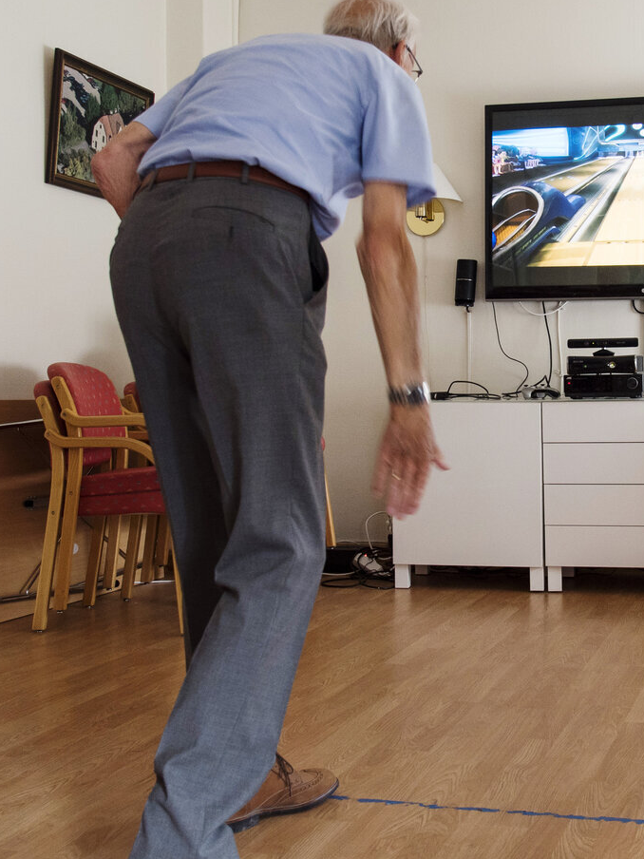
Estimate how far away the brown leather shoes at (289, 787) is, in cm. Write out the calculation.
Opposite edges: (226, 823), (338, 779)
Actual span ≈ 21.9 cm
Span in pixels = √((338 − 226)² + (823 − 779)²) = 120 px
Focal length ≈ 1270 px
Distance = focal length × actual span / span in pixels = 1270 × 21.9 / 120 = 231.8 cm
